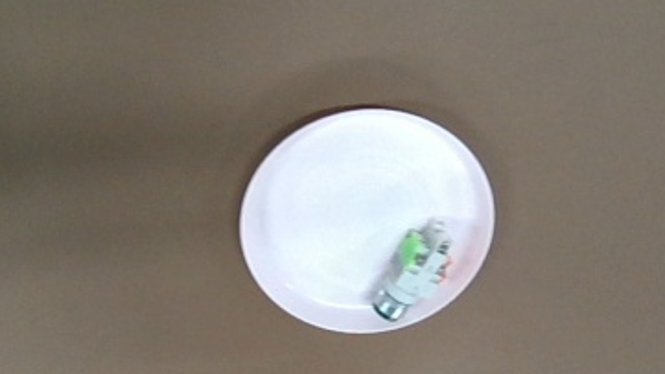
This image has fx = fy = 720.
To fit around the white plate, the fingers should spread 18.4 centimeters.
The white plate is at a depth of 51.0 centimeters.
